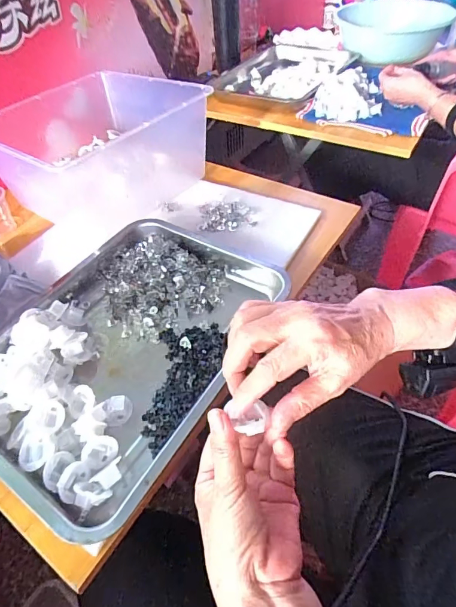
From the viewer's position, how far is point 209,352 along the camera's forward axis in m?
0.471

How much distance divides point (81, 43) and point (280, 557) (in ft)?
2.985

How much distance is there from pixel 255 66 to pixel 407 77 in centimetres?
40.5

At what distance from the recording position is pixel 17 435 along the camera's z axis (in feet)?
1.324

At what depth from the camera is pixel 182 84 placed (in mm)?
669

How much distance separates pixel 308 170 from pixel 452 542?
971mm

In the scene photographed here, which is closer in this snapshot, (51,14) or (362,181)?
(51,14)

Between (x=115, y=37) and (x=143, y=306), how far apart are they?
26.43 inches

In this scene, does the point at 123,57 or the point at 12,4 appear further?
the point at 123,57

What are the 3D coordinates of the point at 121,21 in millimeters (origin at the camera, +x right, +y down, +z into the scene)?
(-229, -605, 812)

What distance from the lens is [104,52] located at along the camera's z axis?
2.733ft

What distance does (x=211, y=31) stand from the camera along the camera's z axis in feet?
3.209

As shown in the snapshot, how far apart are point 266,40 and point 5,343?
3.557 feet

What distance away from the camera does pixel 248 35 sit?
1.049 meters

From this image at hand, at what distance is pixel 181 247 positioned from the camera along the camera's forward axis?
571 mm

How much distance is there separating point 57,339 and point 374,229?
117.2 centimetres

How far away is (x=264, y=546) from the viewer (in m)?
0.275

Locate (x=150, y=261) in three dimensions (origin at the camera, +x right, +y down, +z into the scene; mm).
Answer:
(-108, -58, 541)

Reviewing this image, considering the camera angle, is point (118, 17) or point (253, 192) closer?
point (253, 192)

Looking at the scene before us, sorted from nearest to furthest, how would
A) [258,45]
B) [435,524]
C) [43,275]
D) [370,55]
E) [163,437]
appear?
[435,524], [163,437], [43,275], [370,55], [258,45]

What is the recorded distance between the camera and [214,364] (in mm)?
458

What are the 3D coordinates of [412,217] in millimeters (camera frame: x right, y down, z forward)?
(452, -214, 974)

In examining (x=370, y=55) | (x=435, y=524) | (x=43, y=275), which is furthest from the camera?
(x=370, y=55)
